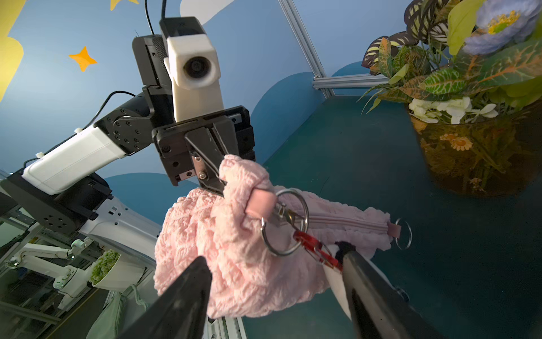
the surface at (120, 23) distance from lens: 58.4 centimetres
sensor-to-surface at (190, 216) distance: 17.4 centimetres
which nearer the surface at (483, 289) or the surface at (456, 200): the surface at (483, 289)
